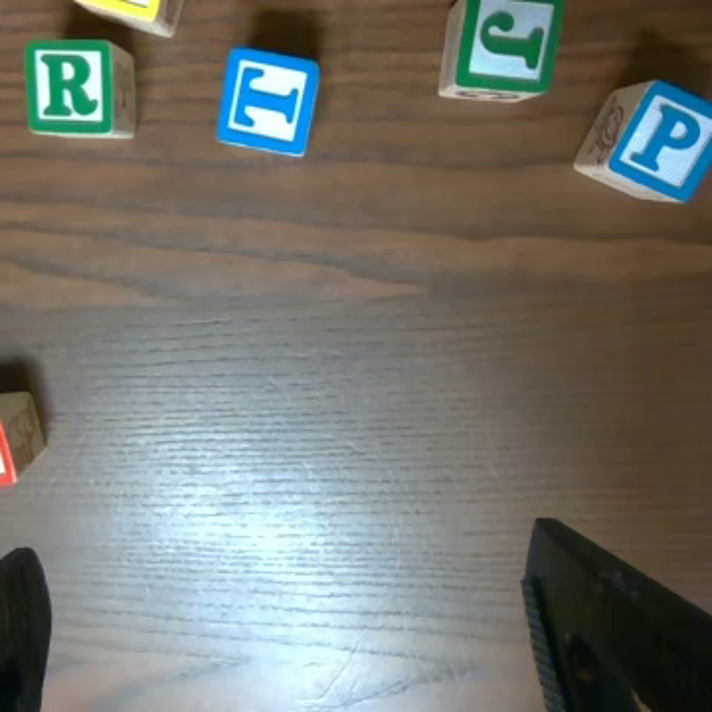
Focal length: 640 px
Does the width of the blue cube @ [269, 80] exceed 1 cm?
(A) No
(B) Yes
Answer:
B
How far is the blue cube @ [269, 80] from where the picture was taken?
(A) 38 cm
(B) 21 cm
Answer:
B
